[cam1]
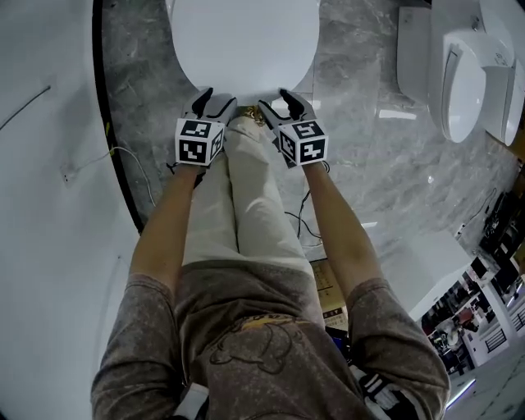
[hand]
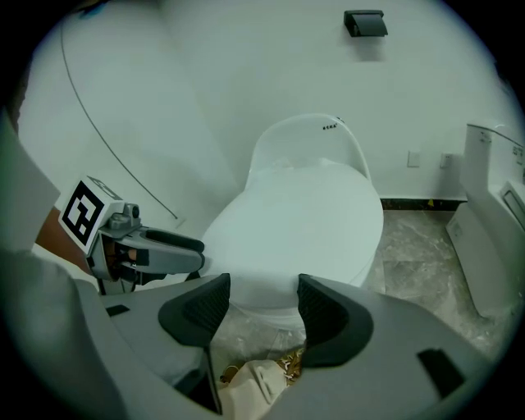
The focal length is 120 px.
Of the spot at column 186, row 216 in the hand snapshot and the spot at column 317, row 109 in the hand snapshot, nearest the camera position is the spot at column 317, row 109 in the hand snapshot.
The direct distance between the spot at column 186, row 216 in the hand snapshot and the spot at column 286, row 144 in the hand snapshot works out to 75.5 cm.
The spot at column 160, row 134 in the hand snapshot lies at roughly 56.5 cm from the camera.
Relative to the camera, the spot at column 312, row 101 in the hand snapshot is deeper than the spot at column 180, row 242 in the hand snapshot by 31.0 cm.
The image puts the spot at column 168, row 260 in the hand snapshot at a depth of 11.4 cm.
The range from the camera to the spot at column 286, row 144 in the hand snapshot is 43.1 cm.
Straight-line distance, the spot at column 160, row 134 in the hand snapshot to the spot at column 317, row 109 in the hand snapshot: 92.2 cm.
